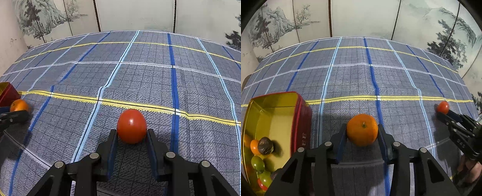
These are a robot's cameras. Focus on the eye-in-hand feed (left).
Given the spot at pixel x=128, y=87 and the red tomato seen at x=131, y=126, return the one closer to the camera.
the red tomato seen at x=131, y=126
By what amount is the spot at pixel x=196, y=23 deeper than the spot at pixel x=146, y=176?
around 37.3 centimetres
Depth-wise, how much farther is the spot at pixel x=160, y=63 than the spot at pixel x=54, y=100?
around 2.9 centimetres
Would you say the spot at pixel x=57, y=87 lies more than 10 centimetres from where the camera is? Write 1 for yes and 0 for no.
1
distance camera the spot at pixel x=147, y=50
around 25.4 centimetres
